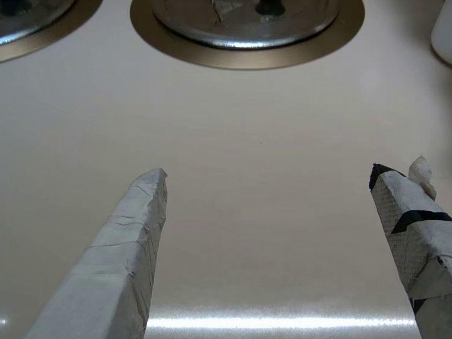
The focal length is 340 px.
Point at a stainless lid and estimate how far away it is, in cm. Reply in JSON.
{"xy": [232, 24], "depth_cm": 39.7}
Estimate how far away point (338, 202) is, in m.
0.281
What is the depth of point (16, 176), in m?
0.295
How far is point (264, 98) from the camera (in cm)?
34.8
